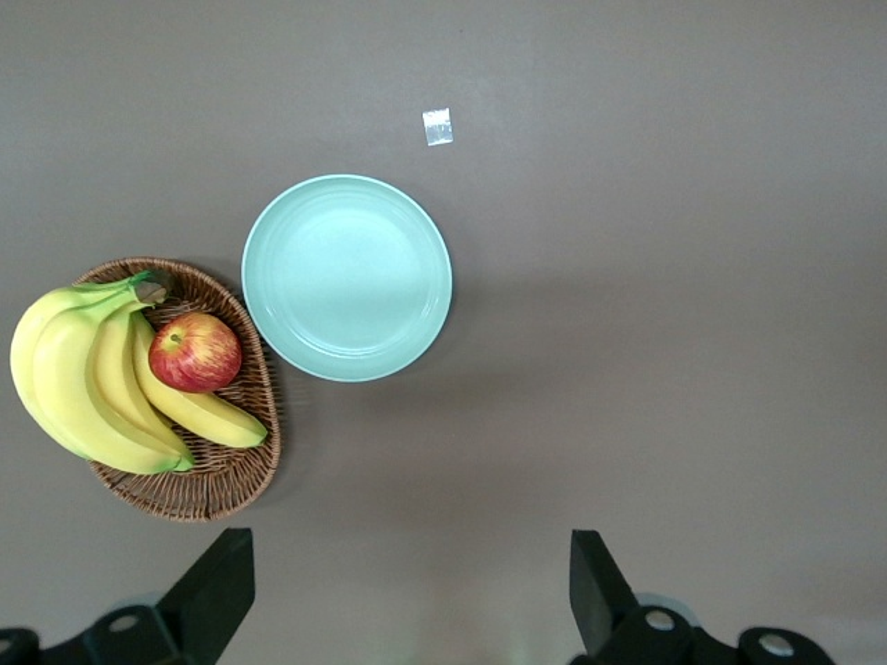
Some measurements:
Can you estimate how wide the apple at pixel (196, 353) actually is?
About 7.8 cm

Can you estimate how wide the mint-green plate at pixel (347, 270) actually is?
About 19.7 cm

How distant is the apple at pixel (196, 353) from the brown wicker basket at pixel (226, 478)?
About 16.7 cm

How far does the camera sit from the apple at pixel (196, 353)?
About 48.2 cm

